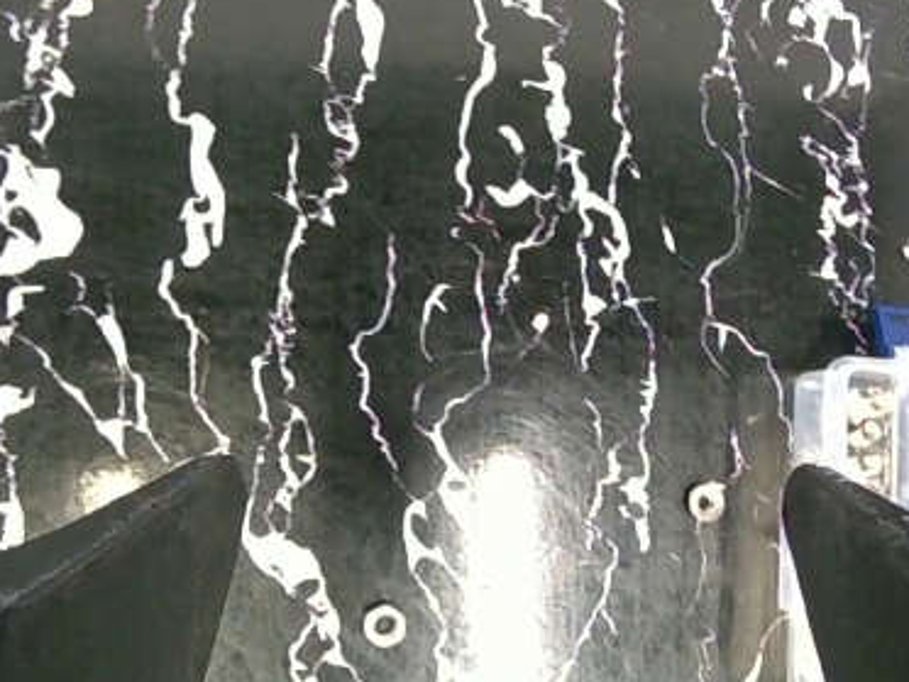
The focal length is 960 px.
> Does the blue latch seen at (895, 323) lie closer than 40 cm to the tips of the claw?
Yes.
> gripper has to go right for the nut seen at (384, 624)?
No.
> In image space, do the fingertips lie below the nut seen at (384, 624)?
No.
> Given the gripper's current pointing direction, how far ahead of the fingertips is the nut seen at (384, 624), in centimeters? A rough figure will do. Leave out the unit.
6
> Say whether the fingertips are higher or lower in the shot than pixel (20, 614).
Higher.
